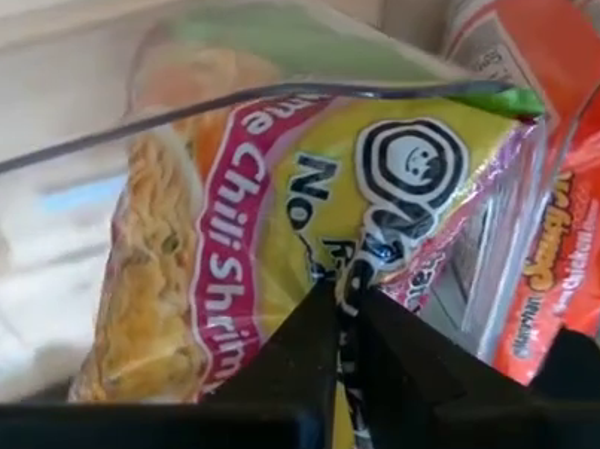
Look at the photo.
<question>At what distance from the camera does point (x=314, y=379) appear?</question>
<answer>6 centimetres.</answer>
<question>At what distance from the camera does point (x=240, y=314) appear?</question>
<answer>11 centimetres.</answer>
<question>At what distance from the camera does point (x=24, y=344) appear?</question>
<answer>24 centimetres.</answer>
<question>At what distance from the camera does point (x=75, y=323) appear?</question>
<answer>24 centimetres.</answer>
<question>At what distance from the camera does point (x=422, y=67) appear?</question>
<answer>11 centimetres.</answer>
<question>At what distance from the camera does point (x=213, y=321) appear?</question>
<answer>12 centimetres.</answer>
